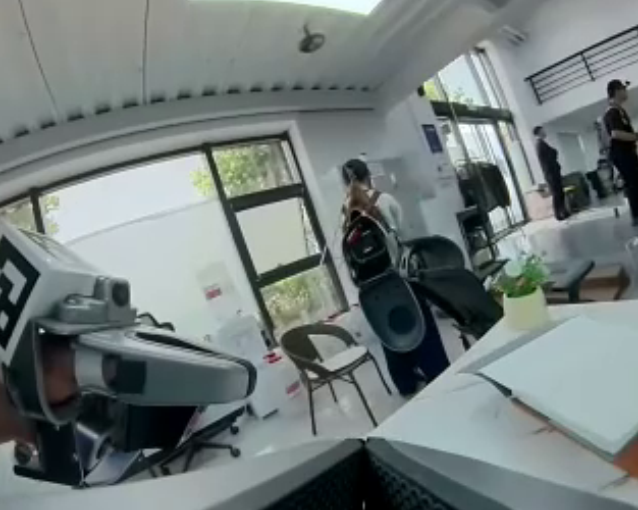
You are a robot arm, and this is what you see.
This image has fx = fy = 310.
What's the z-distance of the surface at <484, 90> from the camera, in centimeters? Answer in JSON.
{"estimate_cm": 487.8}
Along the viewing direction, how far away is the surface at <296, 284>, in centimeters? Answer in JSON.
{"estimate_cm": 336.2}
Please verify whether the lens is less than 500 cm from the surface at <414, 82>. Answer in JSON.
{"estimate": true}
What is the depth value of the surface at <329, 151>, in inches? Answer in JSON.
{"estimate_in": 135.6}
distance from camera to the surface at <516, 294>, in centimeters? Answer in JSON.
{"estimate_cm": 60.7}
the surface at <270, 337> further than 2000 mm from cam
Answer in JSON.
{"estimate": true}
